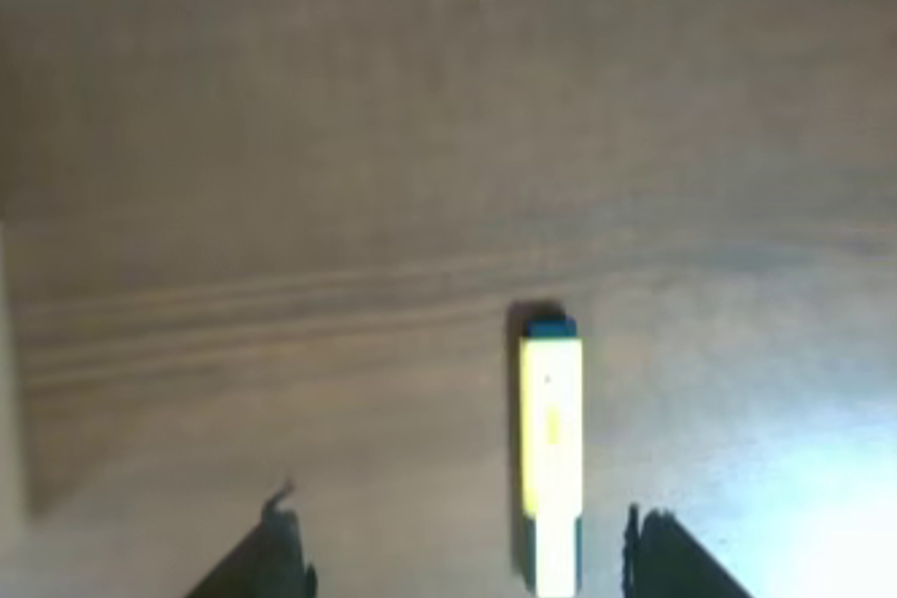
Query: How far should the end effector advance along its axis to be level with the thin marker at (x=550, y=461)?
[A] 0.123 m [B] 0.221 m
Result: [B]
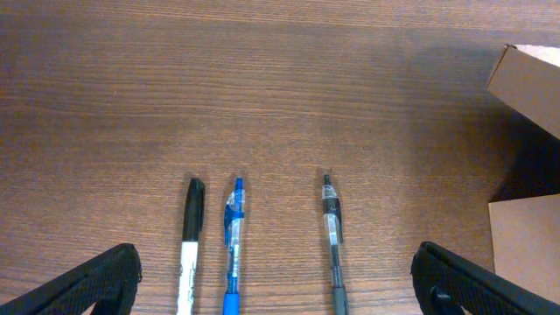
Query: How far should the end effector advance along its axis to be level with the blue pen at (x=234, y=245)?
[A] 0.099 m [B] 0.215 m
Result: [A]
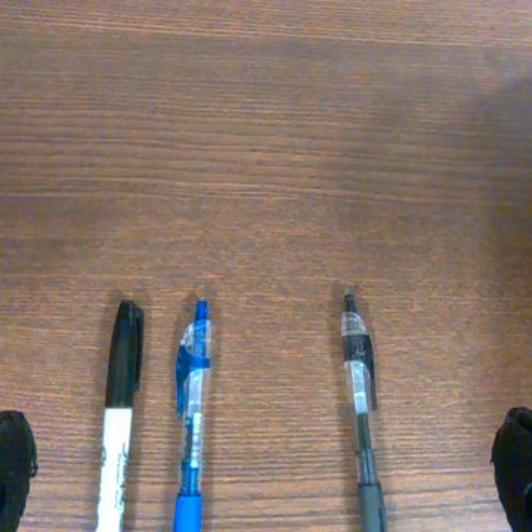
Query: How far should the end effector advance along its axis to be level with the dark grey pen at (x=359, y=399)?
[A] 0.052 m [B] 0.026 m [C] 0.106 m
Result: [C]
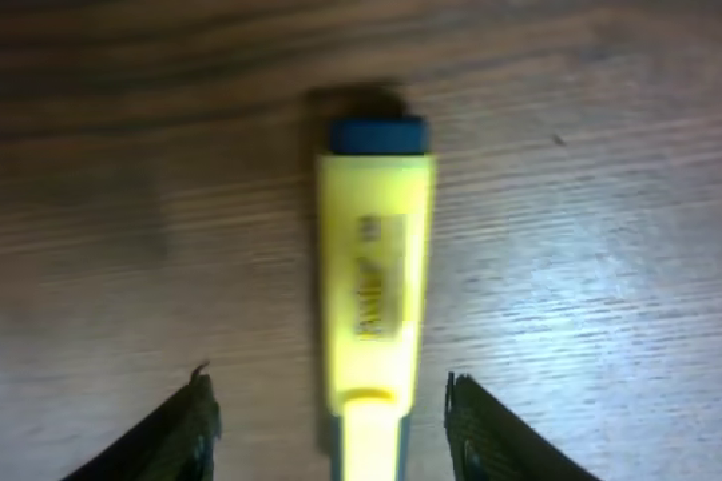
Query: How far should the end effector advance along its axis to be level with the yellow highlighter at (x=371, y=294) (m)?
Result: 0.021 m
